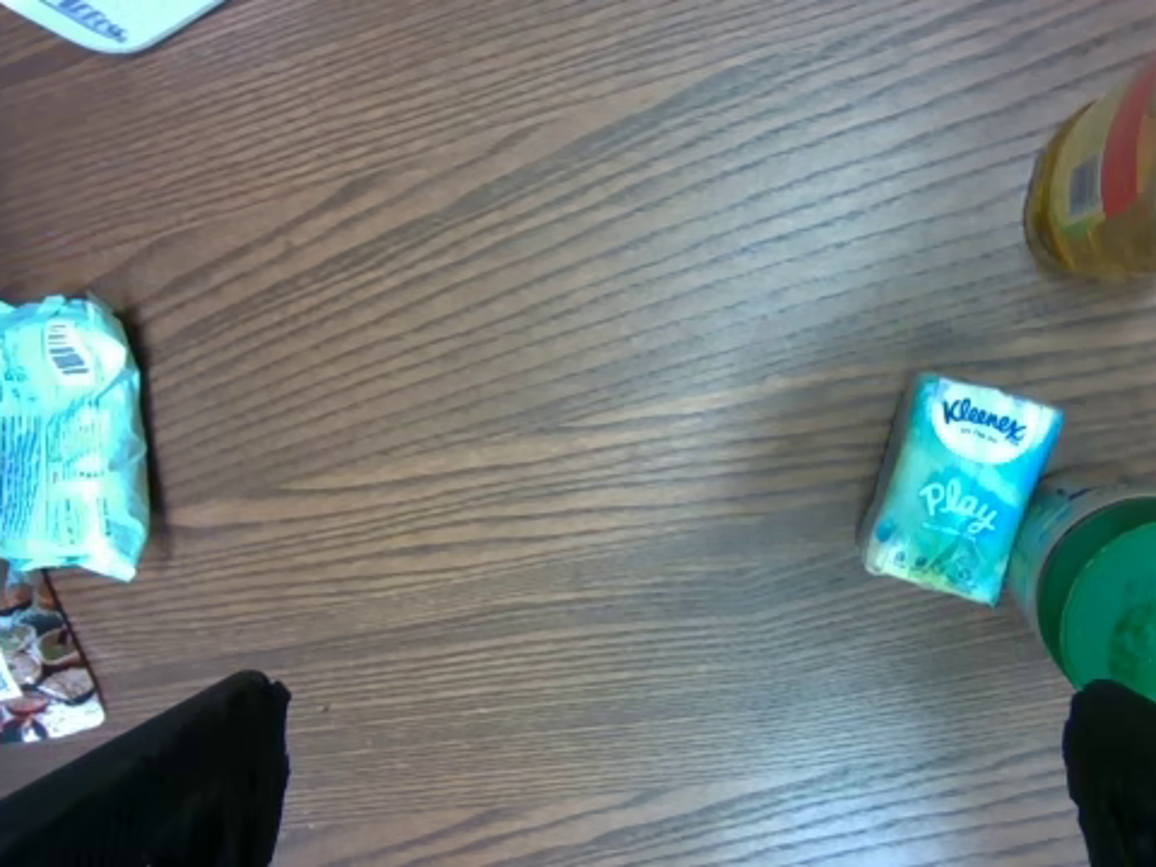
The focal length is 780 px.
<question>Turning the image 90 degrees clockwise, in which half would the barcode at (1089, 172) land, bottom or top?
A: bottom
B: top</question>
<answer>A: bottom</answer>
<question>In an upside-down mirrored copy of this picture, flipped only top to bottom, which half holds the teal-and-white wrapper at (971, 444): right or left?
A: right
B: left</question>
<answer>A: right</answer>
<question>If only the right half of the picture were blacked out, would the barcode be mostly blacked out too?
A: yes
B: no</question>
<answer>A: yes</answer>
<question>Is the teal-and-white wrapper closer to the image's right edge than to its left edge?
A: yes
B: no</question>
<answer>A: yes</answer>
